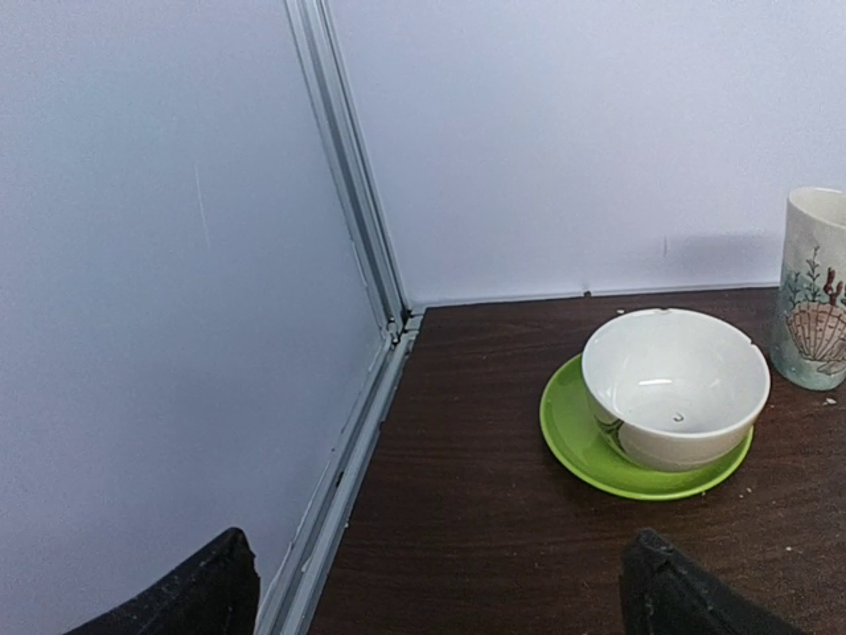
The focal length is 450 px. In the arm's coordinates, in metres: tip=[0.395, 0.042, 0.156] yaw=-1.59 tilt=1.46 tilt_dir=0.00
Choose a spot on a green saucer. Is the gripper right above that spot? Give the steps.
Green saucer: pixel (569, 426)
Where the gripper would land: below the image
Error right in the image ≈ 0.066 m
Error up in the image ≈ 0.161 m
Image right, in the arm's axes = (cos(yaw), sin(yaw)) = (cos(-1.59), sin(-1.59)) = (-0.019, -1.000)
Image up, in the arm's axes = (-sin(yaw), cos(yaw)) = (1.000, -0.019)
Move = error right × image right + error up × image up = 0.066 × (-0.019, -1.000) + 0.161 × (1.000, -0.019) = (0.160, -0.069) m
New position = tip + move = (0.395, 0.042) + (0.160, -0.069) = (0.555, -0.027) m
Distance to move = √(0.160² + (-0.069)²) = 0.174 m
Lined up (within 0.02 m)? 0.174 ≥ 0.02, so no
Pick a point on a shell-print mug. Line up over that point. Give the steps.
Shell-print mug: pixel (809, 327)
Where the gripper would land: below the image
Error right in the image ≈ 0.259 m
Error up in the image ≈ 0.159 m
Image right, in the arm's axes = (cos(yaw), sin(yaw)) = (cos(-1.59), sin(-1.59)) = (-0.019, -1.000)
Image up, in the arm's axes = (-sin(yaw), cos(yaw)) = (1.000, -0.019)
Move = error right × image right + error up × image up = 0.259 × (-0.019, -1.000) + 0.159 × (1.000, -0.019) = (0.154, -0.262) m
New position = tip + move = (0.395, 0.042) + (0.154, -0.262) = (0.549, -0.220) m
Distance to move = √(0.154² + (-0.262)²) = 0.304 m
Lined up to begin with (within 0.02 m)? 0.304 ≥ 0.02, so no
